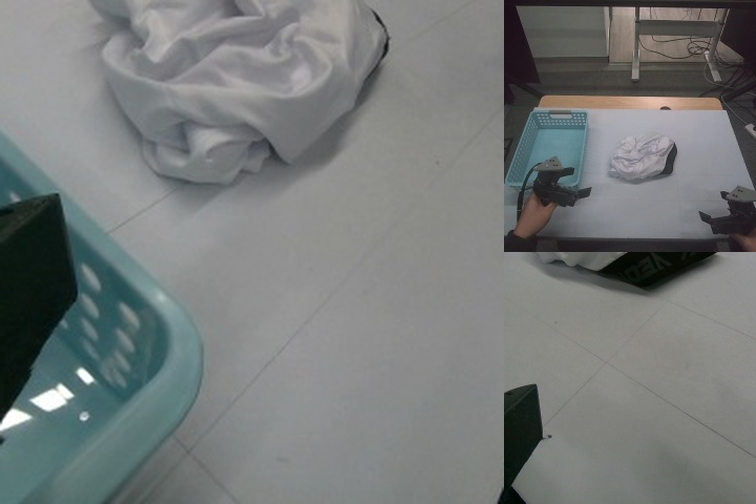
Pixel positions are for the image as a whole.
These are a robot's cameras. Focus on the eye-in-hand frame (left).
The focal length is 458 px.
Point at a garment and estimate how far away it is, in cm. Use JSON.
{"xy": [246, 72], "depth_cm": 21.9}
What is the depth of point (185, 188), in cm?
23.2
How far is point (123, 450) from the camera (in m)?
0.088
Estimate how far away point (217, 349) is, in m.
0.192
